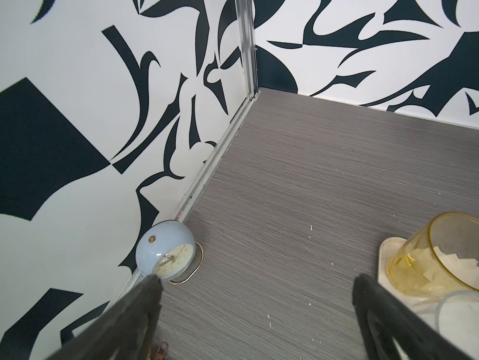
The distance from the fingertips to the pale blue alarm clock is 24.2 cm.
